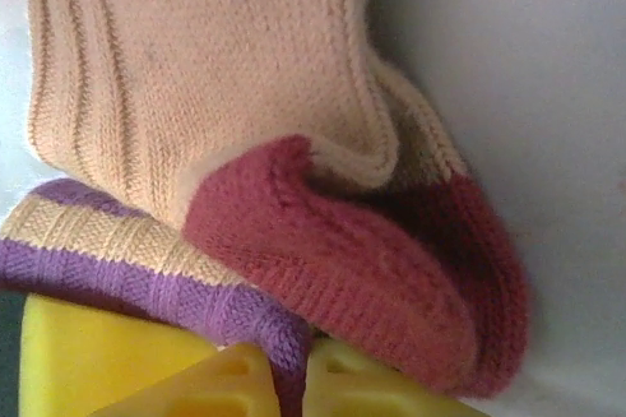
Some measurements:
Query: The cream sock near (172, 49), left or right of the fingertips, and how much?
Result: 18 millimeters to the left
Query: Guess how far the cream sock near (172, 49) is from the lens.
Result: approximately 72 millimeters
Query: Gripper-frame vertical error to the cream sock near (172, 49)?
Result: 58 millimeters up
